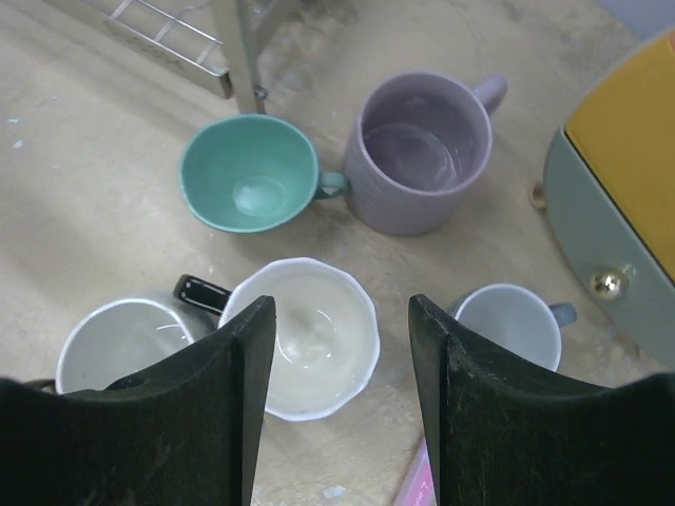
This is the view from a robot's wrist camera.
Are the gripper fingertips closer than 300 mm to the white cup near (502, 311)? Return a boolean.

true

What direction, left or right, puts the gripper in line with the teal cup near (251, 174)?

left

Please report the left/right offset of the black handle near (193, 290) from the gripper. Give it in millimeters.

left: 82

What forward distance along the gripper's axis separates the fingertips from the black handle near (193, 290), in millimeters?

48

